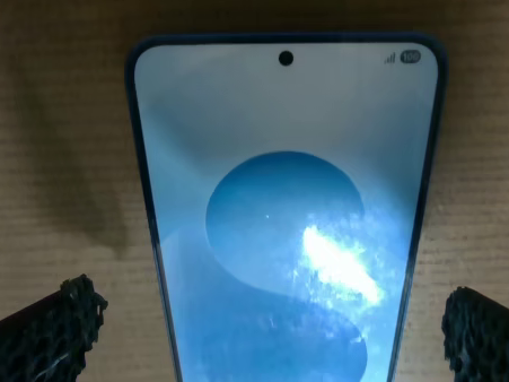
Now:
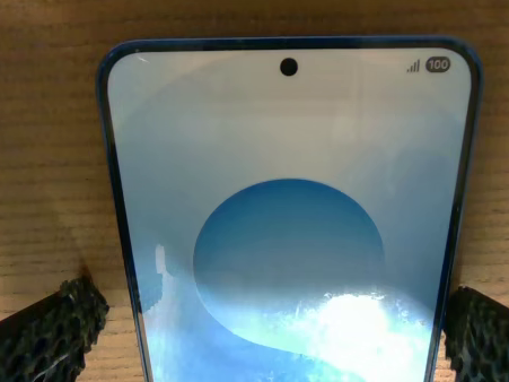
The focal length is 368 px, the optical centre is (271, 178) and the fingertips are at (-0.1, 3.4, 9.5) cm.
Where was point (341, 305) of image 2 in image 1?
[329, 258]
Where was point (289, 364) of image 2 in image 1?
[286, 306]
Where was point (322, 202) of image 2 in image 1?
[314, 172]
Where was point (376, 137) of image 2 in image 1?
[359, 117]
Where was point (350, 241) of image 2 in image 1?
[337, 204]
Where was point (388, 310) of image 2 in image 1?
[368, 261]
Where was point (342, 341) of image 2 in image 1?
[331, 287]
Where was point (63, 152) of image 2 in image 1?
[95, 129]
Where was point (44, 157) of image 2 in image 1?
[79, 134]
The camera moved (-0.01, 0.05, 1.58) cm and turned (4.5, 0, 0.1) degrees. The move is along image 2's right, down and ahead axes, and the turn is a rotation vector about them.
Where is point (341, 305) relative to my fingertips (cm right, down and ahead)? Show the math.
Same point in image 1: (329, 258)
Lens distortion: small
Corrected for the turn = (329, 258) rotated by (-4.5, 0, -0.1) degrees = (330, 289)
Parallax in y = 289 − 305 = -16 px
Pixels from centre = 289 − 178 = 111 px
Depth = (focal length × move down − pixels from centre × move ahead) / parallax = (368 × 0.05 − 111 × 1.58) / (-16) = (18.4 − 175.38) / (-16) = -156.98 / (-16) = 9.8 cm
Right of the camera = (x − centre x) × depth / focal length = (341 − 271) × 9.8 / 368 = 1.9 cm
Down from the camera = (y − centre y) × depth / focal length = (305 − 178) × 9.8 / 368 = 3.4 cm
From the fingertips = (right, down, depth) − fingertips = (1.9, 3.4, 9.8) − (-0.1, 3.4, 9.5) = (2.0, 0.0, 0.3) cm
Would closing now pinch that exact spot? yes
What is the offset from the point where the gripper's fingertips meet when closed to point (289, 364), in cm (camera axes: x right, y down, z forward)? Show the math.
Same point in image 1: (286, 306)
Lens distortion: small
Corrected for the turn = (286, 306) rotated by (-4.5, 0, -0.1) degrees = (287, 339)
Parallax in y = 339 − 364 = -25 px
Pixels from centre = 339 − 178 = 161 px
Depth = (focal length × move down − pixels from centre × move ahead) / parallax = (368 × 0.05 − 161 × 1.58) / (-25) = (18.4 − 254.38) / (-25) = -235.98 / (-25) = 9.4 cm
Right of the camera = (x − centre x) × depth / focal length = (289 − 271) × 9.4 / 368 = 0.5 cm
Down from the camera = (y − centre y) × depth / focal length = (364 − 178) × 9.4 / 368 = 4.8 cm
From the fingertips = (right, down, depth) − fingertips = (0.5, 4.8, 9.4) − (-0.1, 3.4, 9.5) = (0.6, 1.4, -0.1) cm
Would closing now pinch that exact spot? maybe
